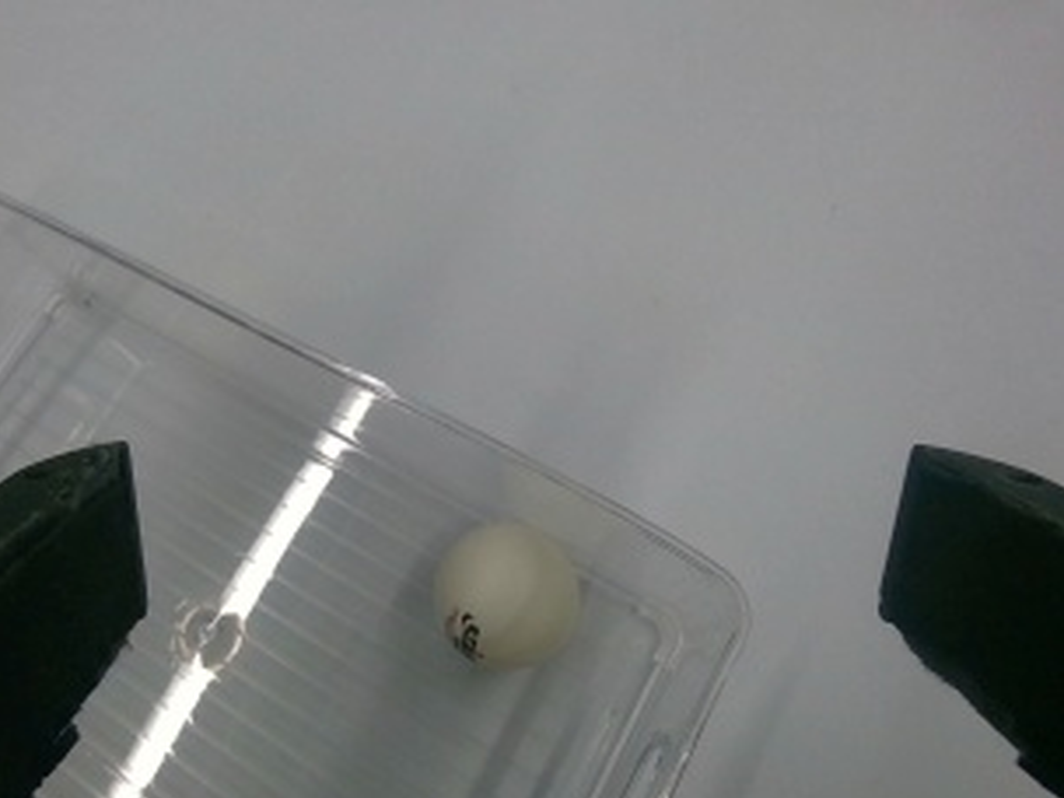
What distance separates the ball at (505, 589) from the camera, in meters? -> 0.198
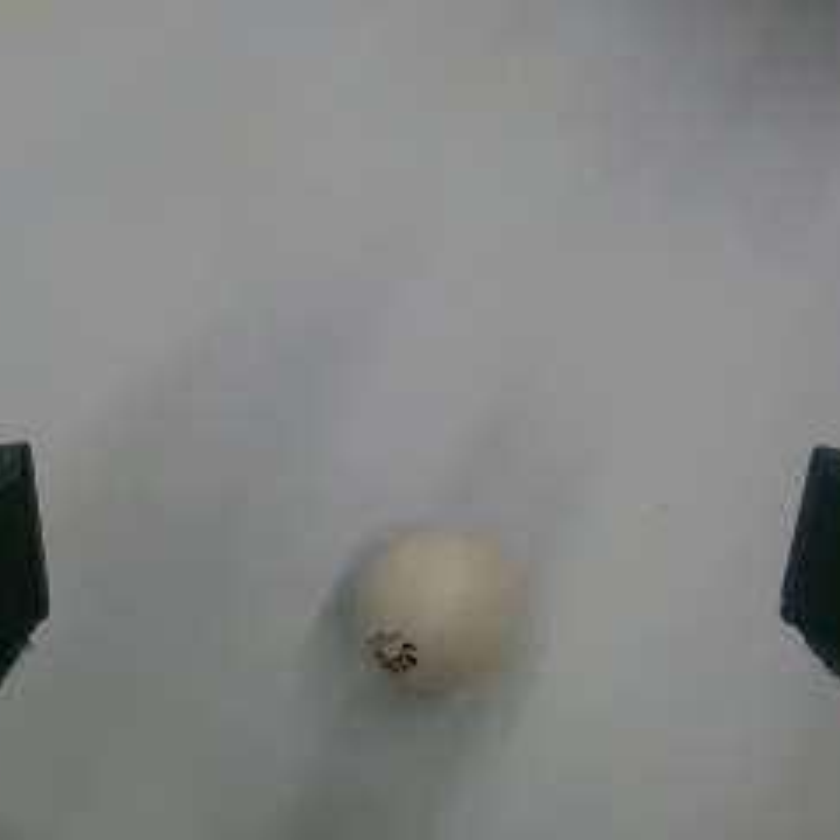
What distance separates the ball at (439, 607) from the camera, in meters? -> 0.175
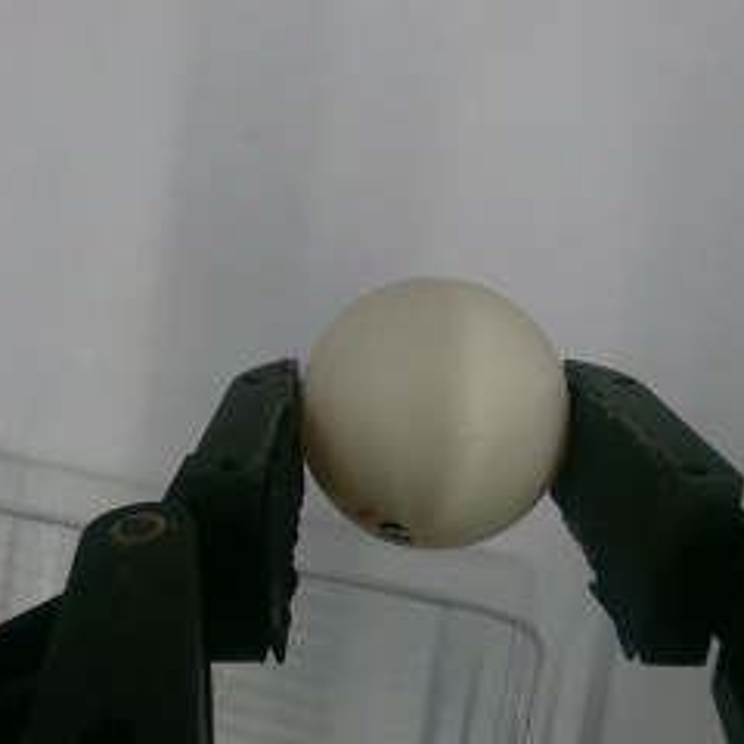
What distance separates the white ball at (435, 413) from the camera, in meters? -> 0.076
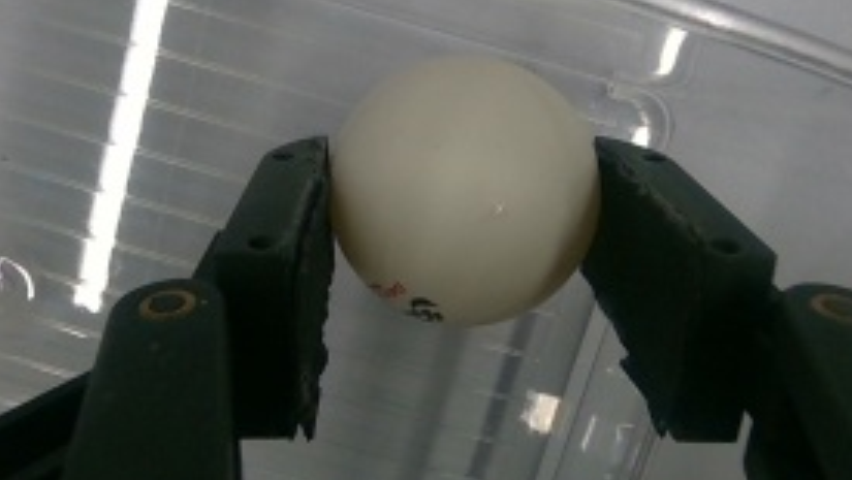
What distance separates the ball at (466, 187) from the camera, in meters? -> 0.075
